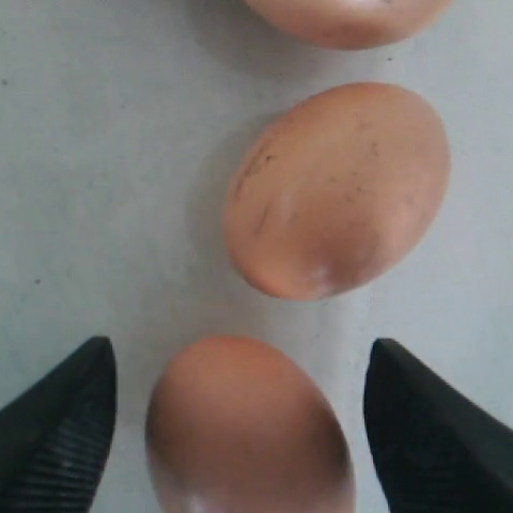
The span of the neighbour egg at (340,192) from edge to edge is 5.5 cm.
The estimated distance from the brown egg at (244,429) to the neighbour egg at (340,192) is 5.0 cm.
